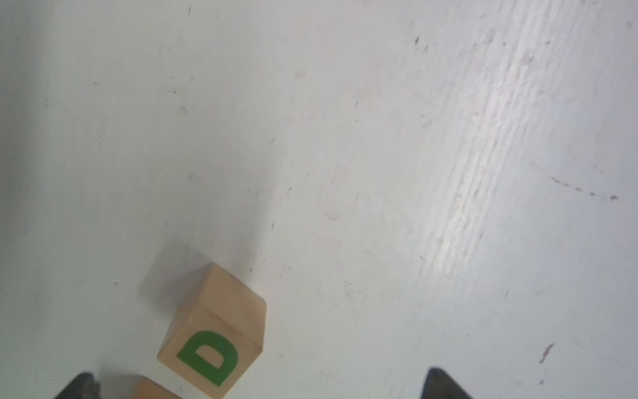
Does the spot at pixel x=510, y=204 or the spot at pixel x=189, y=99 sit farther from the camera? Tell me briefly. The spot at pixel x=510, y=204 is further.
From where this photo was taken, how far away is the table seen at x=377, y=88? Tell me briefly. The camera is 15.1 centimeters from the table seen at x=377, y=88.
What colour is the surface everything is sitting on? It's a whitish grey.
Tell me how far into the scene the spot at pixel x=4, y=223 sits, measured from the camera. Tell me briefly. Looks like 15.7 centimeters.
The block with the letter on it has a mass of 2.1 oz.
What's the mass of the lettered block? 2.1 oz
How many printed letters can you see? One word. One
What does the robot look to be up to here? Probably picking up small blocks
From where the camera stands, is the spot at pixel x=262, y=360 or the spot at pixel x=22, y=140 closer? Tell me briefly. The closer one is the spot at pixel x=22, y=140.
